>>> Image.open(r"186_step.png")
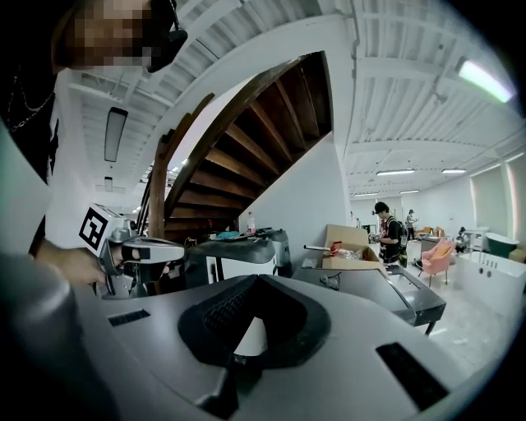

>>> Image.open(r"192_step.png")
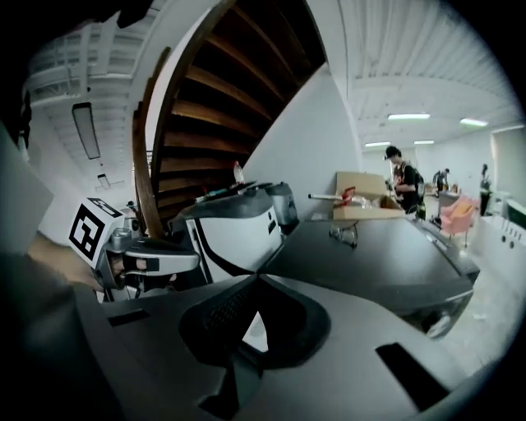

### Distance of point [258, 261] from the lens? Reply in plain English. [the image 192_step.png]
By my estimate, point [258, 261] is 0.60 metres from the camera.

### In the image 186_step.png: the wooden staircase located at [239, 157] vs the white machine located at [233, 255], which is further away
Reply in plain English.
Of the two, the wooden staircase located at [239, 157] and the white machine located at [233, 255], the farther is the wooden staircase.

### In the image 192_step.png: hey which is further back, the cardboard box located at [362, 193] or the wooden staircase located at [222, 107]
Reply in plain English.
Between the wooden staircase located at [222, 107] and the cardboard box located at [362, 193], the one that lies farther from the camera is the cardboard box.

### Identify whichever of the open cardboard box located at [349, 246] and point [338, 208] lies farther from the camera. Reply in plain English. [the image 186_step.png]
Depth comparison of the open cardboard box located at [349, 246] and point [338, 208]: the farther is point [338, 208].

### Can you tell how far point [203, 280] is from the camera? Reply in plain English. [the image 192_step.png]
The scene depth at point [203, 280] is 0.69 metres.

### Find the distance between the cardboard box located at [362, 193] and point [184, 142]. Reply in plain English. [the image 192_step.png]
A straight line from the cardboard box located at [362, 193] to point [184, 142] would be 1.87 metres long.

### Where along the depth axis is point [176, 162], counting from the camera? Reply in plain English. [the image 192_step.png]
Point [176, 162] sits 1.09 metres from the camera.

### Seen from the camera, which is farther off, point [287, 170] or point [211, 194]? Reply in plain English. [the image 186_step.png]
Between point [287, 170] and point [211, 194], the object deeper in the scene is point [287, 170].

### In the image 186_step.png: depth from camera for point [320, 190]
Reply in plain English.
The z-distance from the camera to point [320, 190] is 1.72 metres.

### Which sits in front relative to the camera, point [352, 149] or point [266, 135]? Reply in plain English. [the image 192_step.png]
Of point [352, 149] and point [266, 135], the one in front from the camera's view is point [352, 149].

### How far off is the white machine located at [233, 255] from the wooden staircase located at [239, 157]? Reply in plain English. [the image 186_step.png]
The distance from the wooden staircase located at [239, 157] to the white machine located at [233, 255] is 1.05 metres.

